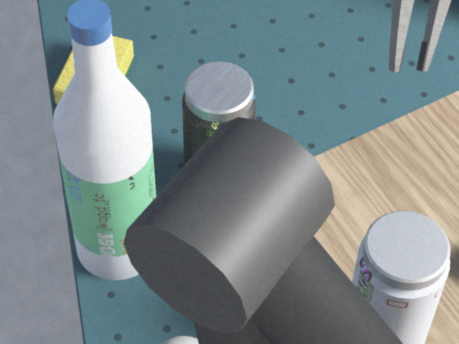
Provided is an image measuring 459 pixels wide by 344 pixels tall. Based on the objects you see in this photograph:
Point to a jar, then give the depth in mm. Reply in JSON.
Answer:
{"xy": [404, 271], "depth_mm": 815}

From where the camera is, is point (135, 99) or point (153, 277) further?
point (135, 99)

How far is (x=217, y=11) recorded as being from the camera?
1.183m

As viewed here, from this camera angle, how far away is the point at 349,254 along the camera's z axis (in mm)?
1000

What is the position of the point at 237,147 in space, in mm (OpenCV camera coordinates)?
(4, -12, 533)

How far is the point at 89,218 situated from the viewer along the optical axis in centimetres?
90.8

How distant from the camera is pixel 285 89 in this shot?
1.118 meters

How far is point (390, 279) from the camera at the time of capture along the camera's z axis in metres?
0.815

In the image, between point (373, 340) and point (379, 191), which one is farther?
point (379, 191)

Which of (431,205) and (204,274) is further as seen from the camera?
(431,205)

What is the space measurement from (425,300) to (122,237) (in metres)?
0.262

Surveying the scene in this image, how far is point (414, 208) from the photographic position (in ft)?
3.384

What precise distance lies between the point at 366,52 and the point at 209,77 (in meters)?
0.268

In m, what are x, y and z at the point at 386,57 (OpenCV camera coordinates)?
(0.165, -0.120, 1.147)

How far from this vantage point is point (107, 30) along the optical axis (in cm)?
76.5

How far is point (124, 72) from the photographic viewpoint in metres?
1.112

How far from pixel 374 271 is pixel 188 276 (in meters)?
0.329

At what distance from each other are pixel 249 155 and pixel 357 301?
11.6 cm
